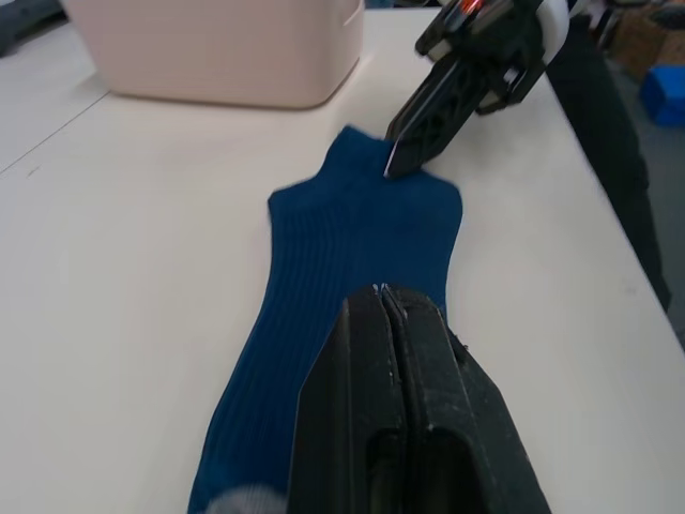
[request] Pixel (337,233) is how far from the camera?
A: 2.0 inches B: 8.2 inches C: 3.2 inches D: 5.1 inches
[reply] B
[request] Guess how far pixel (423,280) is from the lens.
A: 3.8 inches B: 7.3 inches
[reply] B
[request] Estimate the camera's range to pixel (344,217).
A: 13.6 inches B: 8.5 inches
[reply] B
